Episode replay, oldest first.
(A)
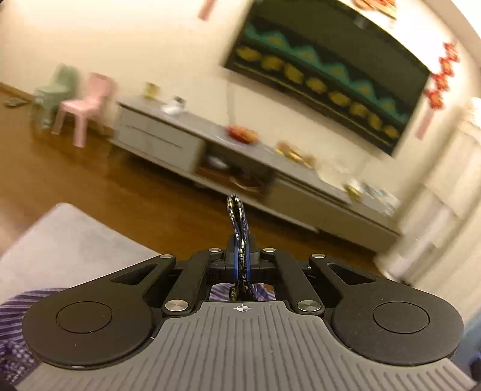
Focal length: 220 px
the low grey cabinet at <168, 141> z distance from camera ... 1.32 m
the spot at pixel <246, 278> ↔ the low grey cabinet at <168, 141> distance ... 1.35 m
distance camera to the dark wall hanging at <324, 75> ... 1.28 m
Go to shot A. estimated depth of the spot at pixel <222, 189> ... 1.43 m
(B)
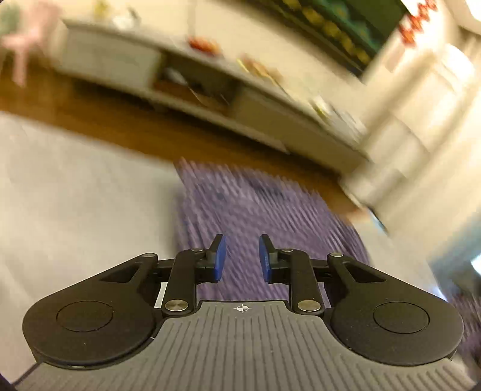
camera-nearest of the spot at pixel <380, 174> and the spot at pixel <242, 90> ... the spot at pixel <242, 90>
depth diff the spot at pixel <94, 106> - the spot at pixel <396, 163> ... -0.58 m
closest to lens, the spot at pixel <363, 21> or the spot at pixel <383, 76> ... the spot at pixel <363, 21>
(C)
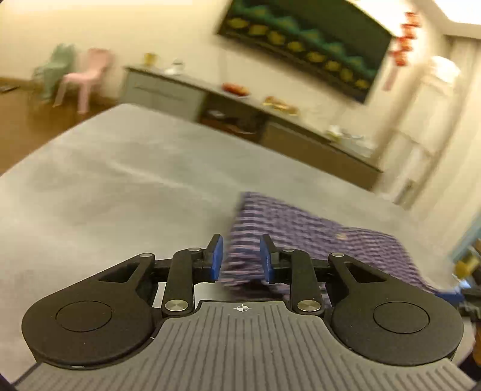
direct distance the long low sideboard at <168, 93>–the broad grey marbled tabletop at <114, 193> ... 1.43 m
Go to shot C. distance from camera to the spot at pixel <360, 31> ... 1.38 m
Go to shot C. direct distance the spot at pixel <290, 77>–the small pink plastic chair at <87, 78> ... 1.77 m
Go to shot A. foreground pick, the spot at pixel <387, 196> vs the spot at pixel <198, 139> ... the spot at pixel <198, 139>
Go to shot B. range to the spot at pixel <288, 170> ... 1.51 m
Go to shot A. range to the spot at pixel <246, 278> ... 0.10 m
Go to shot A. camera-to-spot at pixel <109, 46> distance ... 1.33 m
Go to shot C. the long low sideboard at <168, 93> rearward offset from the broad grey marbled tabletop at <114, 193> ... 1.18 m
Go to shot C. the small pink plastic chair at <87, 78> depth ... 1.37 m
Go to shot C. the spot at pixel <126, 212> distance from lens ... 0.25 m
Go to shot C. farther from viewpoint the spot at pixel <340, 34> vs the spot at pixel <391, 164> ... the spot at pixel <391, 164>
